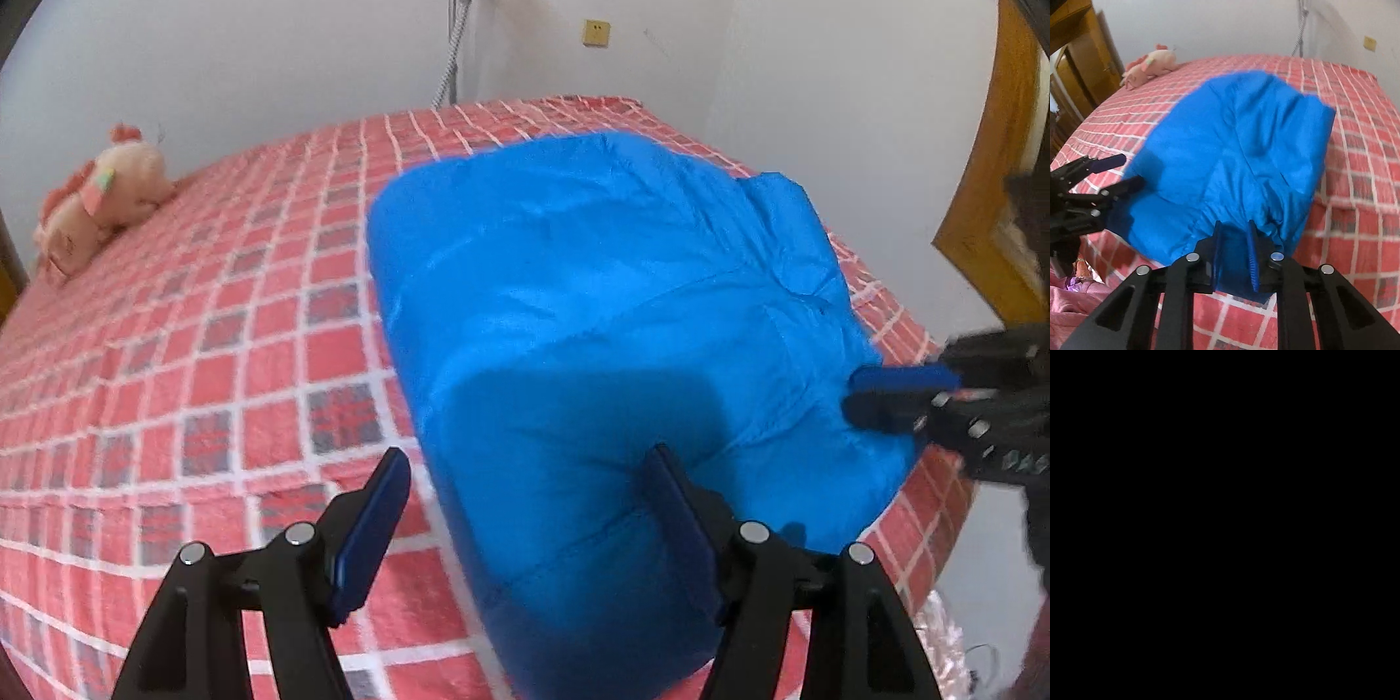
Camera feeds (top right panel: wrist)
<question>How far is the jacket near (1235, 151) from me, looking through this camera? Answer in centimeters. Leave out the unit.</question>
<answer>15.1</answer>
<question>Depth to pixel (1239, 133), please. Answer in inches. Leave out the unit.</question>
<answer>6.2</answer>
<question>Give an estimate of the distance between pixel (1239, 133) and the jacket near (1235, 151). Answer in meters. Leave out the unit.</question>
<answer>0.021</answer>
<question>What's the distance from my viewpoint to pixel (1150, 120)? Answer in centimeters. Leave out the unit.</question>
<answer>40.0</answer>
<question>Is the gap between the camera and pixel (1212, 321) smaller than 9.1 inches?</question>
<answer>Yes.</answer>
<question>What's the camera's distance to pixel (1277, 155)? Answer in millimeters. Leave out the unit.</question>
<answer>145</answer>
